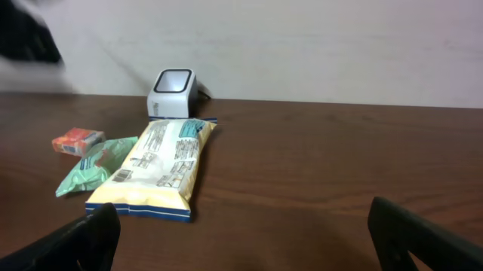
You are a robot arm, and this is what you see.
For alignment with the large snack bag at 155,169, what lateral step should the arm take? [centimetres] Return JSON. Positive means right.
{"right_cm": -11.7}
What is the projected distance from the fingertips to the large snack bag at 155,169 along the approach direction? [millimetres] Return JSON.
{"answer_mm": 212}
